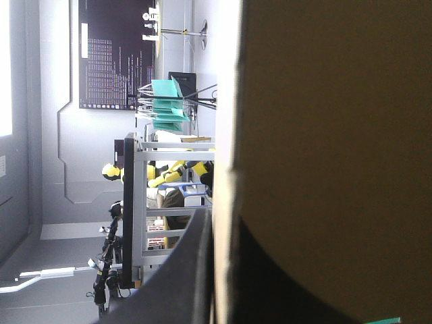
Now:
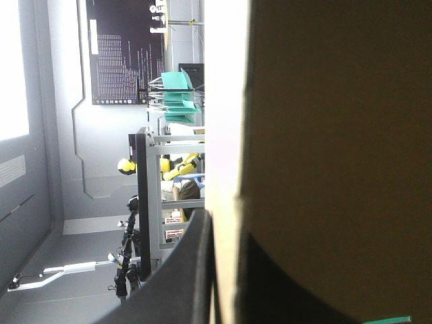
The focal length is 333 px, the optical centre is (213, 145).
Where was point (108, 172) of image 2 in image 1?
[91, 177]
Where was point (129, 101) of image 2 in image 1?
[117, 106]
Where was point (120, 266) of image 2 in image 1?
[100, 273]
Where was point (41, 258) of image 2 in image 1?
[17, 262]
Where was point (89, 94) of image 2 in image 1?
[76, 97]
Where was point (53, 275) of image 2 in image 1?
[29, 279]
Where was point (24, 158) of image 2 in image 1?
[5, 159]
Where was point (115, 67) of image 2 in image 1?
[104, 72]
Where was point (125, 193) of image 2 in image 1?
[108, 199]
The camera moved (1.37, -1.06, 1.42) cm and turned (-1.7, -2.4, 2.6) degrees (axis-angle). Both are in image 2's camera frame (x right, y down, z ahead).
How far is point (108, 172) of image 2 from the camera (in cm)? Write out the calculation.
In image 1: (91, 177)
Lens distortion: small
With the camera's turn undone = (91, 177) rotated by (1.7, 2.4, -2.6) degrees = (108, 172)
Disparity in x = 108 − 108 = 0 px, too small to triangulate
Depth by eye ≈ 611.2 cm
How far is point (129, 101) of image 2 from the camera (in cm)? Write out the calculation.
In image 1: (117, 106)
Lens distortion: small
With the camera's turn undone = (117, 106) rotated by (1.7, 2.4, -2.6) degrees = (130, 100)
Disparity in x = 130 − 129 = 1 px, too small to triangulate
Depth by eye ≈ 601.4 cm
